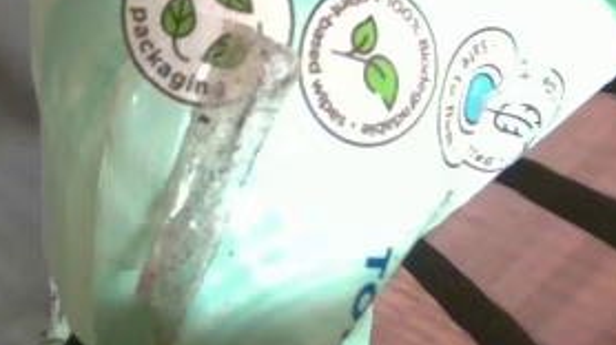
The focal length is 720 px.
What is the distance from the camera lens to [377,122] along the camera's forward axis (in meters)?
0.076

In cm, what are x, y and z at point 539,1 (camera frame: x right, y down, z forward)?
(2.6, -2.0, 8.6)

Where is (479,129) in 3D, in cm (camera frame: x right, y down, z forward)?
(1.8, -0.5, 8.3)

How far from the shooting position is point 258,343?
0.240 ft

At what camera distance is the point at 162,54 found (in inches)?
2.72

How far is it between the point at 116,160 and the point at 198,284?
14mm

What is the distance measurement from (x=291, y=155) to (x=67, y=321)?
3.1cm

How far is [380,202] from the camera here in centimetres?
7.8

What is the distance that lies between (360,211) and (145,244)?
22 mm

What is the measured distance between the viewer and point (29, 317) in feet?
1.061

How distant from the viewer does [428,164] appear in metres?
0.080

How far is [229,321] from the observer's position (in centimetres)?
7.2

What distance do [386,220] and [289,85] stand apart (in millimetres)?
18

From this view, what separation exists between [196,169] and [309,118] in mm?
12

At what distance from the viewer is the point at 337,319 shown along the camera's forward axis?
7.7cm

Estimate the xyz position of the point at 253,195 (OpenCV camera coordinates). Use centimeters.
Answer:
(-0.5, 0.2, 7.1)

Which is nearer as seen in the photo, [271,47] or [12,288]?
[271,47]

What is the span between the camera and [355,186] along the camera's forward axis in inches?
2.99

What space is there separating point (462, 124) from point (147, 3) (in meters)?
0.036

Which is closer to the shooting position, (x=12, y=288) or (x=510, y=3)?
(x=510, y=3)

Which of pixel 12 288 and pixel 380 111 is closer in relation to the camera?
pixel 380 111
